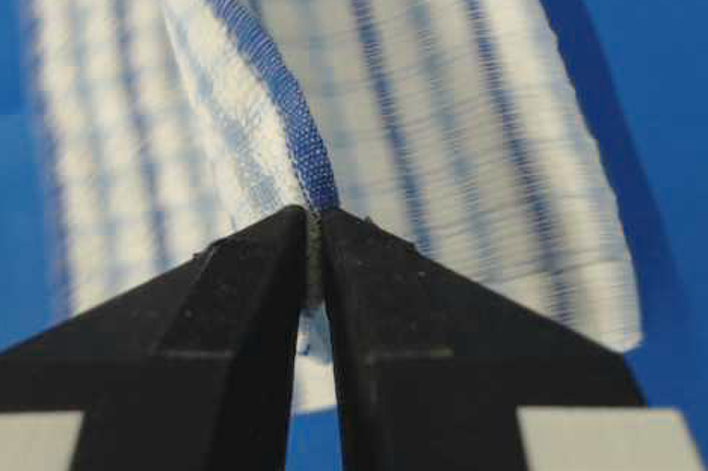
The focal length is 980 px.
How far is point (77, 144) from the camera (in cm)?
25.9
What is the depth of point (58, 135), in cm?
26.2
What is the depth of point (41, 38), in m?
0.27
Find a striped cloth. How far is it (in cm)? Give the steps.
Pixel: (281, 14)
Edge pixels: (32, 87), (571, 87)
Apparent size = 571 - 32 = 539 px
Real size ≈ 14.3 cm
Distance from the camera = focal length × real size / apparent size = 980 × 14.3 / 539 = 26.0 cm
